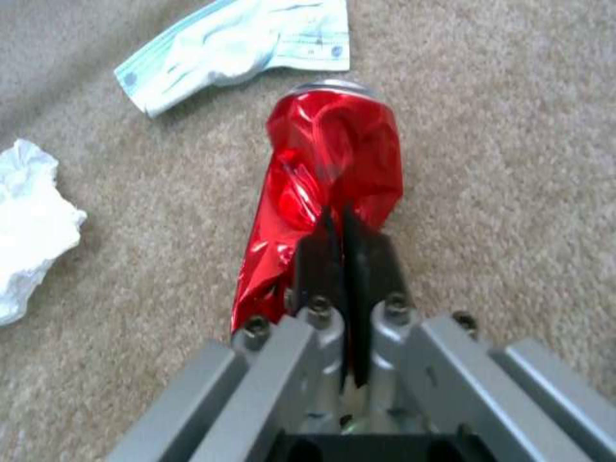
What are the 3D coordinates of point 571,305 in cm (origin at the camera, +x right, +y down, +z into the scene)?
(10.7, 2.2, 12.6)

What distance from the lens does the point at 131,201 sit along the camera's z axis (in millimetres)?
188

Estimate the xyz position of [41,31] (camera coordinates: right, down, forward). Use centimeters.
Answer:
(-24.0, -13.5, 27.9)

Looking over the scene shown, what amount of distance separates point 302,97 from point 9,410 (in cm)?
17.9

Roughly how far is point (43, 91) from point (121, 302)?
0.584 feet

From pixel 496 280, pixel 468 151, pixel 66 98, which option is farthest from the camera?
pixel 66 98

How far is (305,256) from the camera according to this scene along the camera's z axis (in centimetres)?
11.0

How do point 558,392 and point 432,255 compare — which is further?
point 432,255

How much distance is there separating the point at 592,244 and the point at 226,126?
0.19 m

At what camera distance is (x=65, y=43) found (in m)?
0.27

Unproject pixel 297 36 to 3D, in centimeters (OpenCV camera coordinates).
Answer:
(-0.7, -9.2, 19.6)

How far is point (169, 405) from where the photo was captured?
64mm

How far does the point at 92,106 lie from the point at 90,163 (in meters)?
0.04

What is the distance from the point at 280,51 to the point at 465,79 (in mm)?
111

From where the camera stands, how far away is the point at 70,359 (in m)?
0.15

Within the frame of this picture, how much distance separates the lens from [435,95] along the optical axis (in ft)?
0.59

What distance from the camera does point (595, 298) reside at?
0.411ft

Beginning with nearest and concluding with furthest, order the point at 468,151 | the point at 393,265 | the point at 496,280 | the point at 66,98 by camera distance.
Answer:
the point at 393,265
the point at 496,280
the point at 468,151
the point at 66,98

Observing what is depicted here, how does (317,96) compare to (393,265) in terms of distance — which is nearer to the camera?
(393,265)

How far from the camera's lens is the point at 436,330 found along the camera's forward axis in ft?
0.26

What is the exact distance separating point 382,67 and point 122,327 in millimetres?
184

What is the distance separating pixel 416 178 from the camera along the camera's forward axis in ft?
0.53

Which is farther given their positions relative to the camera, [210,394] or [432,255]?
[432,255]
